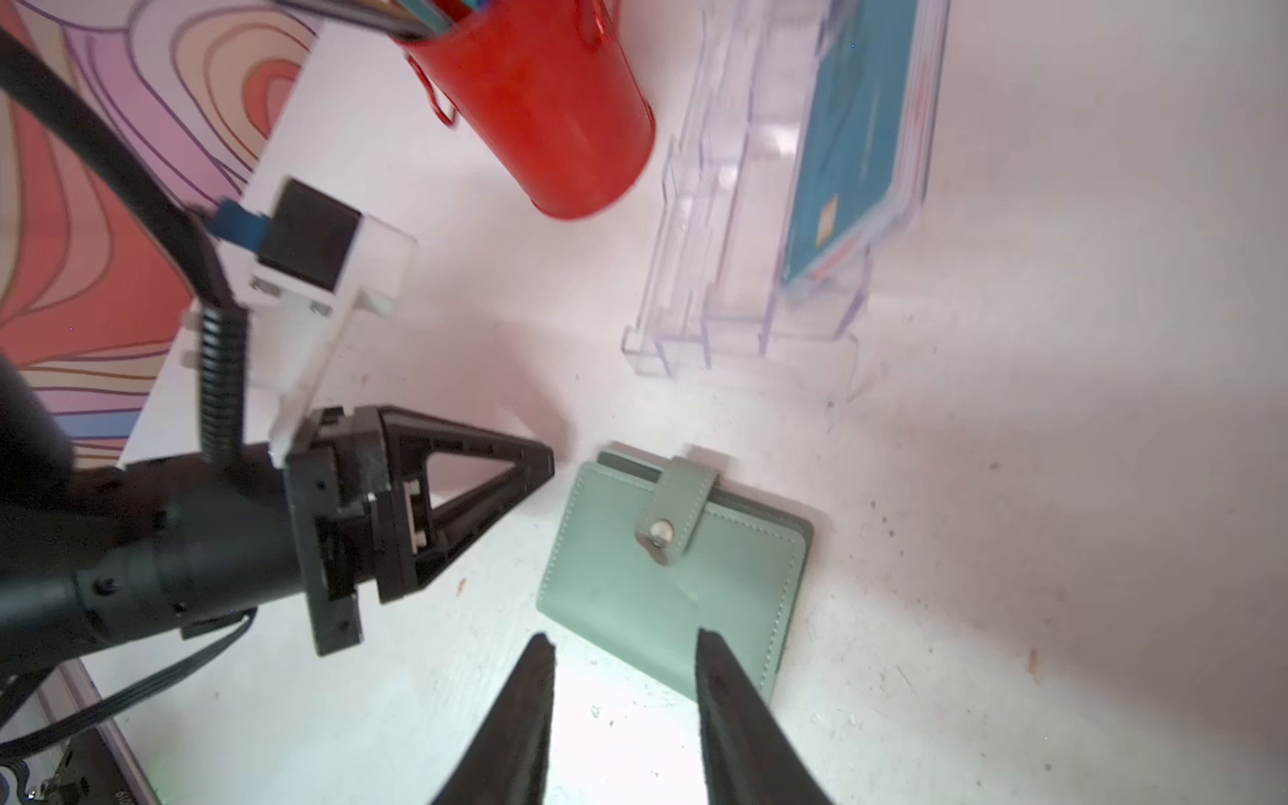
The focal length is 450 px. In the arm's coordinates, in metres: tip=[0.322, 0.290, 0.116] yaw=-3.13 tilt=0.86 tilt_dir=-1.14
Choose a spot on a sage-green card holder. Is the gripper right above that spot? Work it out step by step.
Sage-green card holder: at (673, 557)
Where the gripper would land: (716, 606)
Error right in the image ≈ -0.015 m
Error up in the image ≈ 0.017 m
Image right, in the arm's axes = (cos(yaw), sin(yaw)) = (cos(-3.13), sin(-3.13)) = (-1.000, -0.012)
Image up, in the arm's axes = (-sin(yaw), cos(yaw)) = (0.012, -1.000)
Move = error right * image right + error up * image up = -0.015 * (-1.000, -0.012) + 0.017 * (0.012, -1.000) = (0.015, -0.017) m
New position = tip + move = (0.322, 0.290) + (0.015, -0.017) = (0.337, 0.273) m
Length of the move = sqrt(0.015^2 + (-0.017)^2) = 0.023 m
Lined up (within 0.02 m)? 0.023 >= 0.02, so no
